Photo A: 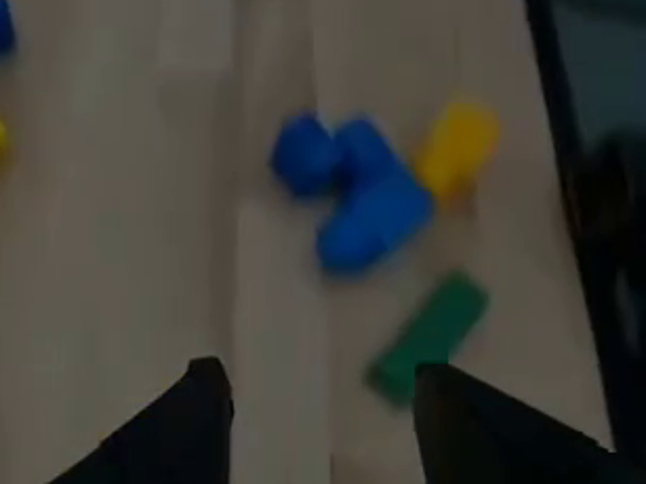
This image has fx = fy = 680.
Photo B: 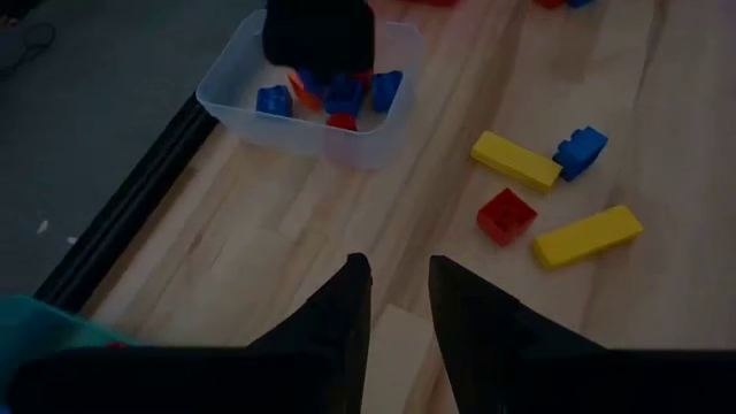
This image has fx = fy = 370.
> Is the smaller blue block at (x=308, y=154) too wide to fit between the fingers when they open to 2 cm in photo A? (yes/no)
Yes
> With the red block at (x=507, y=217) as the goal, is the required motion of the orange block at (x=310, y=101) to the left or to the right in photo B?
right
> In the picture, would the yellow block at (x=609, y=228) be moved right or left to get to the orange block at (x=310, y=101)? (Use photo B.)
left
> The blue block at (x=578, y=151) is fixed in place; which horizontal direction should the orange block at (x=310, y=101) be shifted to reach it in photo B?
right
